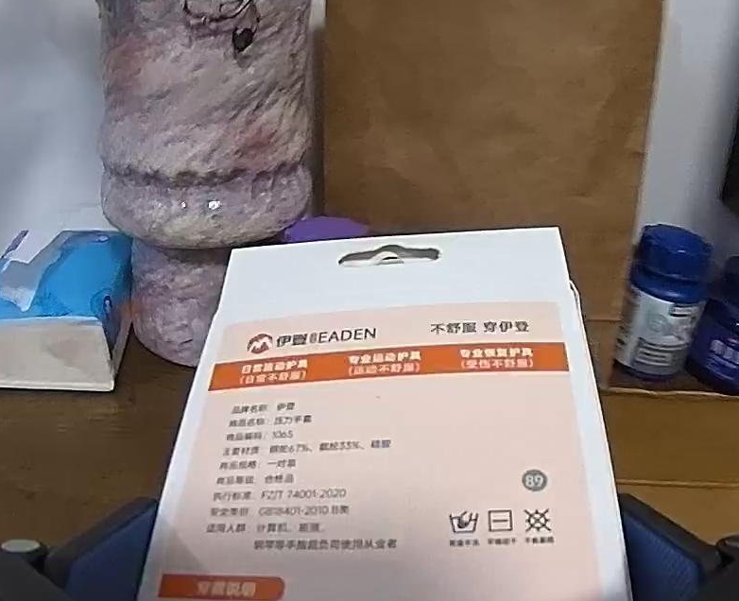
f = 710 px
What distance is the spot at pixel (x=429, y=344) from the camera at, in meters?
0.155 meters

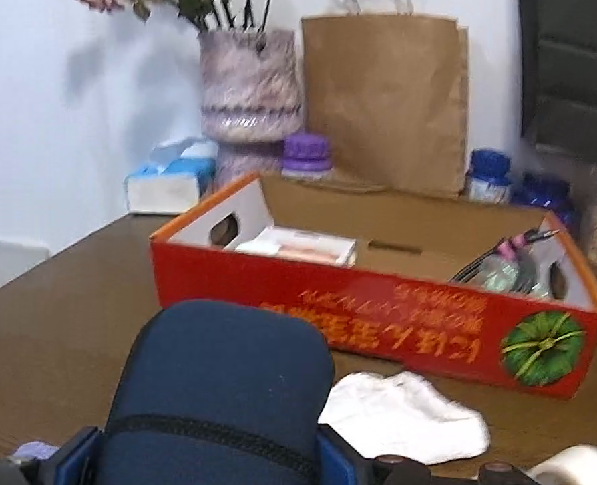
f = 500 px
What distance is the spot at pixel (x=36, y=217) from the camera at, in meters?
0.923 meters

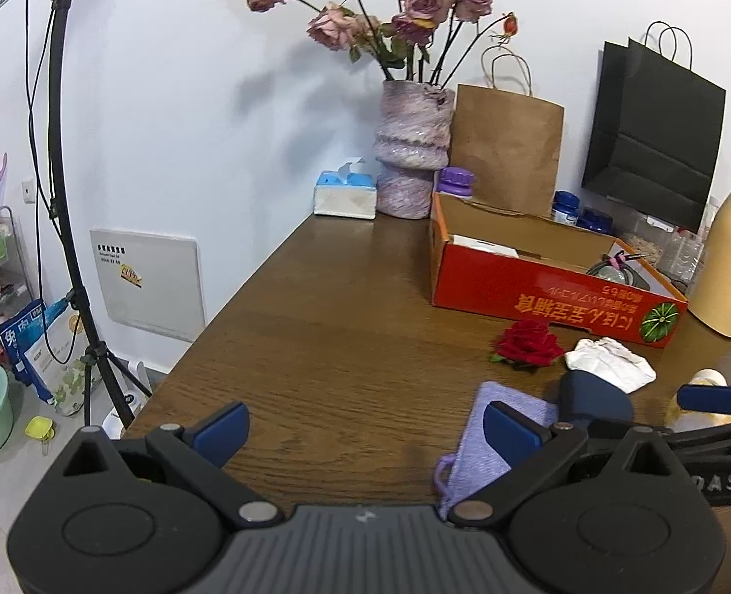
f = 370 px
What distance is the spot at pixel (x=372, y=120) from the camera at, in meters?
0.659 meters

